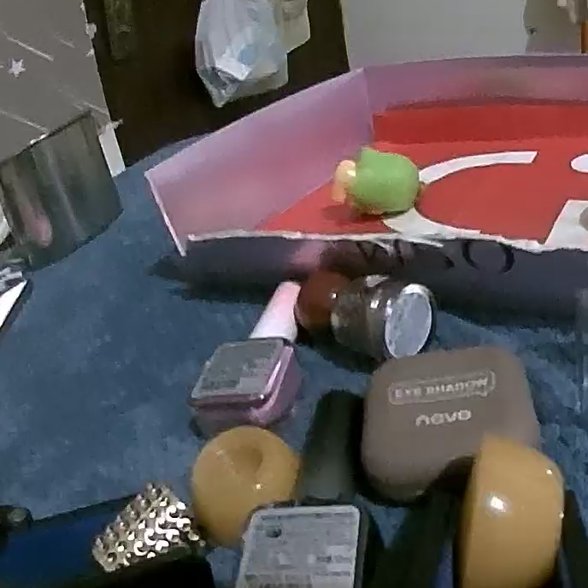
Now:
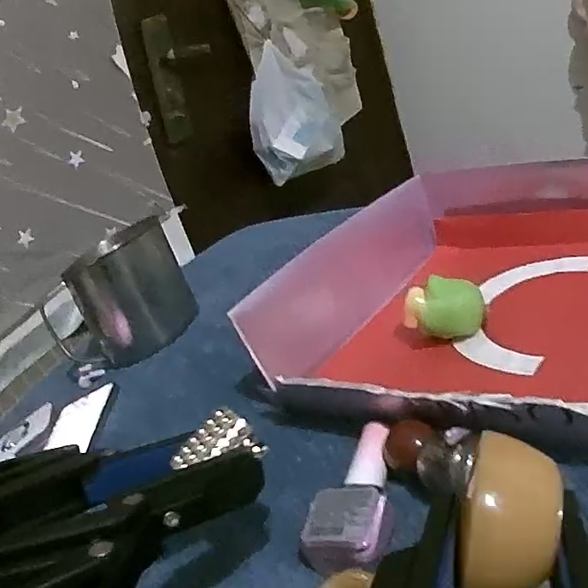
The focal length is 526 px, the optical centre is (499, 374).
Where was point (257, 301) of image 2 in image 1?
[178, 167]
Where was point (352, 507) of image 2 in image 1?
[252, 359]
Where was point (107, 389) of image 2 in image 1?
[20, 287]
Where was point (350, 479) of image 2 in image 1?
[255, 334]
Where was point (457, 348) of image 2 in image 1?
[387, 223]
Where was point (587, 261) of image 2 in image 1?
[532, 155]
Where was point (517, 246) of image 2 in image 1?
[459, 141]
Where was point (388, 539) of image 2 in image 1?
[293, 398]
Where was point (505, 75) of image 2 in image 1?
[459, 14]
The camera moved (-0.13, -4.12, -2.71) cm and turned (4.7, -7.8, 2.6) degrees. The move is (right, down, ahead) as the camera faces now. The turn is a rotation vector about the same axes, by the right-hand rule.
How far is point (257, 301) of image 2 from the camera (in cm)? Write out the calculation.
In image 1: (178, 167)
Lens distortion: too large to triangulate
Depth ~ 27.7 cm
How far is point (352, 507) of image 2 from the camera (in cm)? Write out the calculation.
In image 1: (252, 359)
Lens distortion: too large to triangulate
Depth ~ 20.0 cm
